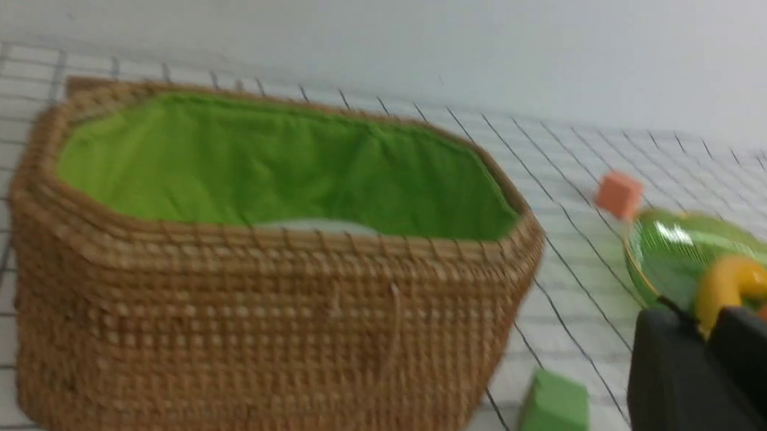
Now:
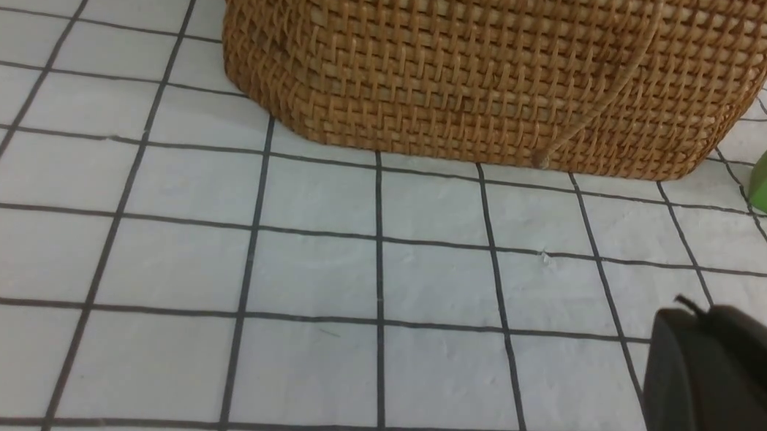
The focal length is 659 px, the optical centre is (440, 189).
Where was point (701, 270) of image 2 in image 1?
out of view
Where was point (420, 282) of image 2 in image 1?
out of view
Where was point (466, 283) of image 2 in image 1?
out of view
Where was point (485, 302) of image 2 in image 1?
out of view
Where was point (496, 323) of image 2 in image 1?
out of view
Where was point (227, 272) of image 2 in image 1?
out of view
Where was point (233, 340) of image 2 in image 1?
out of view
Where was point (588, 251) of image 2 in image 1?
out of view
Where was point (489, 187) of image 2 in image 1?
out of view
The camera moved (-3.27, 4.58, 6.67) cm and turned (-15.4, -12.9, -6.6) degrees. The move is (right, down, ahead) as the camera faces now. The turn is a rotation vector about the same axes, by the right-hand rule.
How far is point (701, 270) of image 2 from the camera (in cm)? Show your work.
Match in image 1: out of view, so can't triangulate
Depth ≈ 30.2 cm
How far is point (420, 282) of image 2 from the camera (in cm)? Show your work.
Match in image 1: out of view, so can't triangulate
Depth ≈ 25.7 cm
